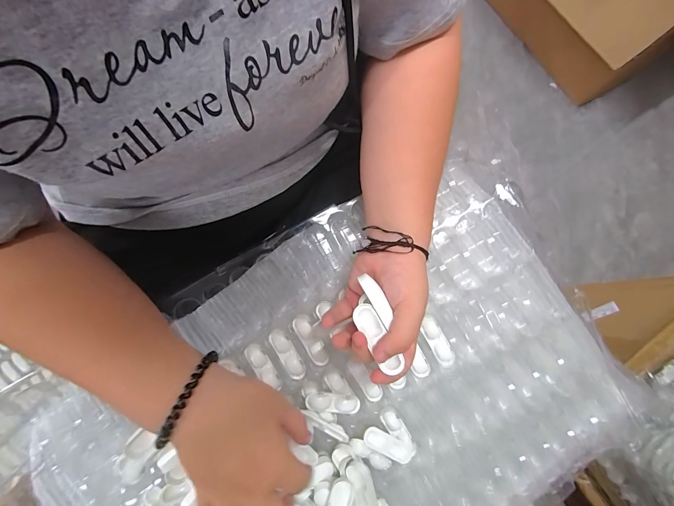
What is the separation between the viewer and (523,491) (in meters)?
0.36

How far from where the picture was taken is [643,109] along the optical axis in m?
1.18

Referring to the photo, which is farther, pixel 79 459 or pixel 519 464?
pixel 519 464

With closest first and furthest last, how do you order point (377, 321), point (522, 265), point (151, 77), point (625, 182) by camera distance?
point (151, 77), point (377, 321), point (522, 265), point (625, 182)

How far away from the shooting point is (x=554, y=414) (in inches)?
13.86

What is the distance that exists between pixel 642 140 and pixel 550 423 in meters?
1.37

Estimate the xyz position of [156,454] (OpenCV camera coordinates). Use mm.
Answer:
(-185, 208, 317)

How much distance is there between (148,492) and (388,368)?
28.7cm

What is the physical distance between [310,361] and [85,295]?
0.726 feet

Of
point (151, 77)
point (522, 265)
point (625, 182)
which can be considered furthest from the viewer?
point (625, 182)

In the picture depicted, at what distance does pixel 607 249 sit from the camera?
1.07m

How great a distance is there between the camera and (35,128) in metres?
0.17

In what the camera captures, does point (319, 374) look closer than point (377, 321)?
No

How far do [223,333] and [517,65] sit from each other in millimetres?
1377

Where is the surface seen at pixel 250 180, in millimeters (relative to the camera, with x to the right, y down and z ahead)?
(-92, -76, 327)

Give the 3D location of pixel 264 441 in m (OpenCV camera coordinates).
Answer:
(-0.055, 0.144, 0.236)

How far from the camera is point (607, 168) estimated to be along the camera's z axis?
1130 millimetres

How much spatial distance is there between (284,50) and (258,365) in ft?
0.99

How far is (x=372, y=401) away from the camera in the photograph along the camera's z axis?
36.4 centimetres

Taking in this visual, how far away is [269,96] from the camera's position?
0.706 feet

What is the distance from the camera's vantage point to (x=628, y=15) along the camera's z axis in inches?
33.25

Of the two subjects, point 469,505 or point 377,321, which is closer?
point 377,321

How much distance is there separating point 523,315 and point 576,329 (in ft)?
0.20
